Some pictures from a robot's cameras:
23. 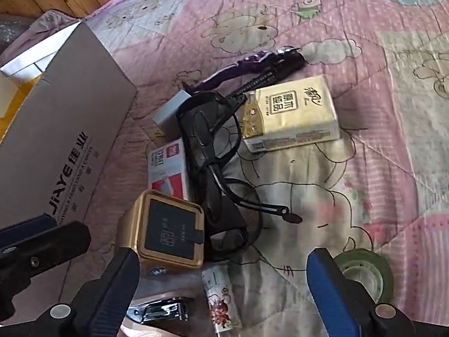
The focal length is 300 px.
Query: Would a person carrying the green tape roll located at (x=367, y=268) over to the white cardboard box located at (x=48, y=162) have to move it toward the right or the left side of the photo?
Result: left
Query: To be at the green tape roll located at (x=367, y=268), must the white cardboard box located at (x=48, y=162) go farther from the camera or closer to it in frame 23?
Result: closer
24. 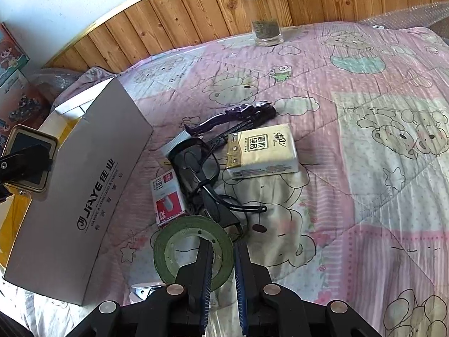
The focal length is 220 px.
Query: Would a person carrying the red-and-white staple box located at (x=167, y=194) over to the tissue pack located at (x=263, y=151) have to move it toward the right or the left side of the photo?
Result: right
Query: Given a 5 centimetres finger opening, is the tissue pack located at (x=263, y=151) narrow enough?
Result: No
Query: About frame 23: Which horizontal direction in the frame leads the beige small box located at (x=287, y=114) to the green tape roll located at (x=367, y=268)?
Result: right
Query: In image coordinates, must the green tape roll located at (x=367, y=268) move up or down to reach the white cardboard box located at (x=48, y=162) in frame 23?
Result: up
